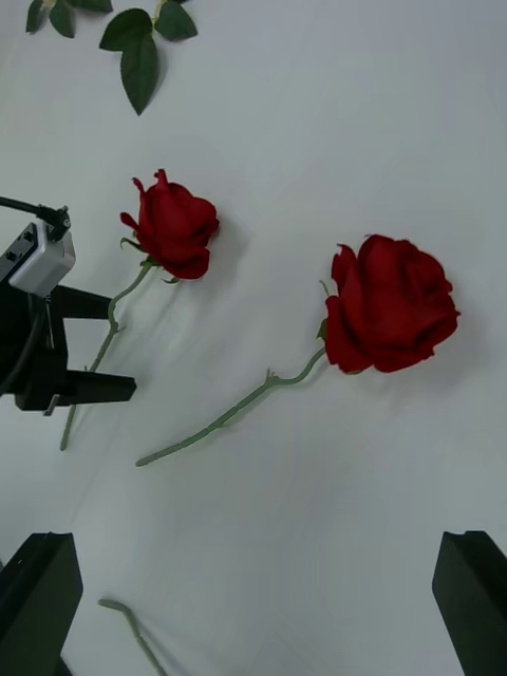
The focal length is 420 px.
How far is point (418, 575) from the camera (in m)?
0.28
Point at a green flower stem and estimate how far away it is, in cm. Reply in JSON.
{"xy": [113, 327], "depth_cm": 39.1}
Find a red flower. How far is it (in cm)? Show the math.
Position in the image: (179, 230)
Edges: (149, 254), (191, 195)
Span in pixels = sqrt((191 - 149)^2 + (254 - 195)^2) = 72 px
True span: about 5.8 cm
Depth = focal length * true span / span in pixels = 420 * 5.8 / 72 = 33.8 cm
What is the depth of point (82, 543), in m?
0.43
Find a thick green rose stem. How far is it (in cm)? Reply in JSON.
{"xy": [269, 381], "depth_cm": 33.5}
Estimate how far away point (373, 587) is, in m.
0.29
